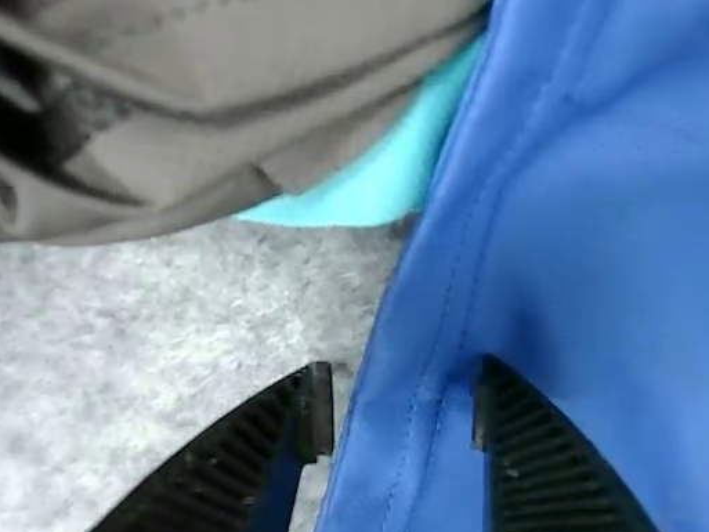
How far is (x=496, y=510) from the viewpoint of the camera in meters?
0.087

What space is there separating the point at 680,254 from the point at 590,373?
3.0cm

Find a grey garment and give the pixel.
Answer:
(208, 51)

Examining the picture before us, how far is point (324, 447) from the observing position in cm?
11.7

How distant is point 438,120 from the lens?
97mm

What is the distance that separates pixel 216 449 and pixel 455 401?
5.2 cm

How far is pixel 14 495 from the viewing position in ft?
0.451

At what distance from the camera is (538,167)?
0.355 feet

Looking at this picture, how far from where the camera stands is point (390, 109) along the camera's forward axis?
0.091 meters

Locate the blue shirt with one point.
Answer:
[621,231]

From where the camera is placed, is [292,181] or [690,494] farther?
[690,494]

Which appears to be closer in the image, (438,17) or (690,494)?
(438,17)

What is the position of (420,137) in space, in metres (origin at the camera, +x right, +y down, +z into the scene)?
(0.010, -0.020, 0.096)

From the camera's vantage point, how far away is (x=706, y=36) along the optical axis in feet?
0.321

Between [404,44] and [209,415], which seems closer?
[404,44]

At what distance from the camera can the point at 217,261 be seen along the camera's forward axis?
11.5cm

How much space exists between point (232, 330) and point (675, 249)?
0.272 feet

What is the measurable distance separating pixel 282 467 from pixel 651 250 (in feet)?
0.247

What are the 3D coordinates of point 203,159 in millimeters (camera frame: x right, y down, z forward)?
(-20, -14, 83)
